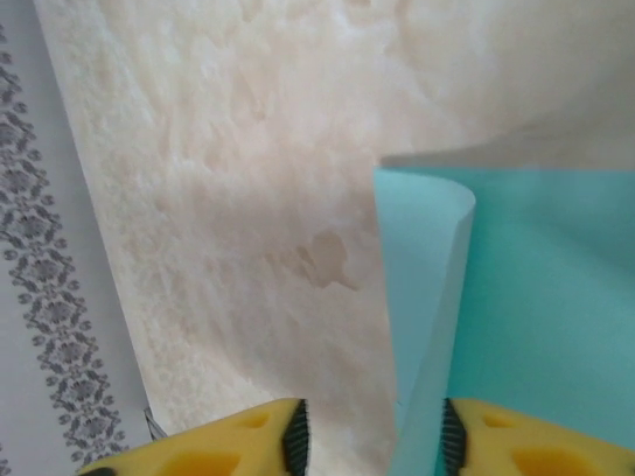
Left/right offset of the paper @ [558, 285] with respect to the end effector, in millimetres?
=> right 51mm
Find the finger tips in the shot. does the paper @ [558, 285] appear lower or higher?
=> higher
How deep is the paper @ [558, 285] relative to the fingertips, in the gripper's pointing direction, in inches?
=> ~1.6in
